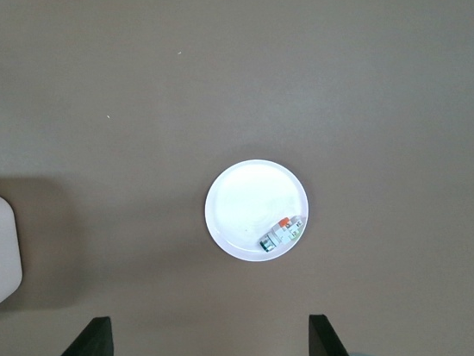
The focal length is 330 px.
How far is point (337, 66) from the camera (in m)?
0.577
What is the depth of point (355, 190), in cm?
60.9
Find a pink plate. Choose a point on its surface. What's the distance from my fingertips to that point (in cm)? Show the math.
Where the fingertips would meet: pixel (211, 321), depth ≈ 16.4 cm
Pink plate: pixel (245, 200), depth ≈ 60.6 cm
Forward = object depth − fingertip depth = 60.6 − 16.4 = 44.2 cm
Right of the fingertips ≈ 3.3 cm
Down from the fingertips ≈ -6.0 cm
Straight-line distance = √(forward² + right² + down²) = √(44.2² + 3.3² + (-6.0)²) = 44.7 cm
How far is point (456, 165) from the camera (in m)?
0.602
